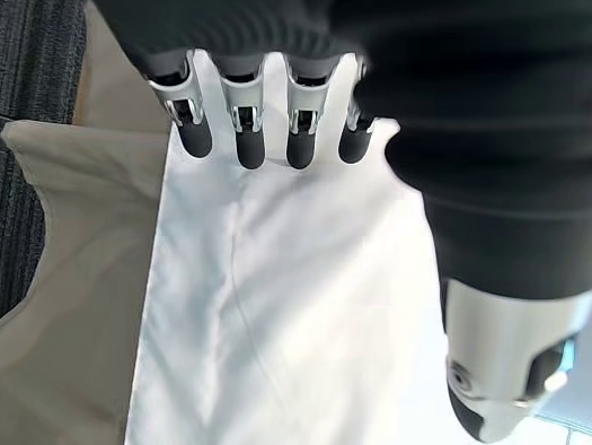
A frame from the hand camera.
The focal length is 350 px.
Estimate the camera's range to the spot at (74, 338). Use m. around 0.286 metres
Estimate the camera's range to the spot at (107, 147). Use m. around 0.268 metres
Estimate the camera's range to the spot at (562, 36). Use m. around 0.041 metres
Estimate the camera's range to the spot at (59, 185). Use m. around 0.299 metres
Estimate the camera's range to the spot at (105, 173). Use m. around 0.277 metres
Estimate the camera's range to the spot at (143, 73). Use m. around 0.107 metres
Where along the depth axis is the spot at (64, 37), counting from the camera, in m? around 0.505 metres
